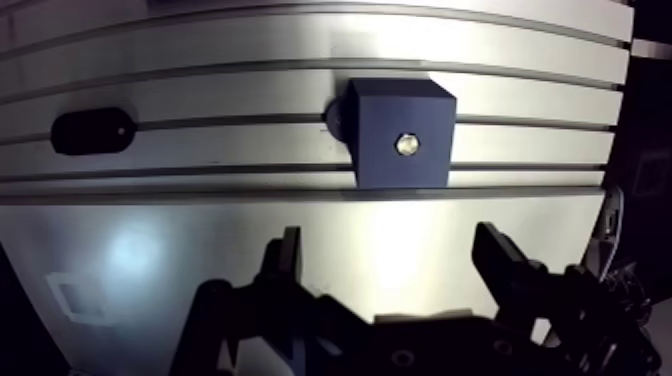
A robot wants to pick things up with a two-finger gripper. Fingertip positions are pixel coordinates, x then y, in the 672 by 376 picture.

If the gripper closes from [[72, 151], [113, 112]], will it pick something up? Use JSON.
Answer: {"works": false, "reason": "too_narrow"}

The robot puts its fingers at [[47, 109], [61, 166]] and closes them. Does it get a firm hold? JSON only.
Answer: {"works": false, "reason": "slips"}

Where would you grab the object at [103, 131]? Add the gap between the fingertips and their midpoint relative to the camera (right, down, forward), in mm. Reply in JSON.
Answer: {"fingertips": [[89, 97], [94, 165]], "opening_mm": 76, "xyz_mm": [-236, -61, 340]}

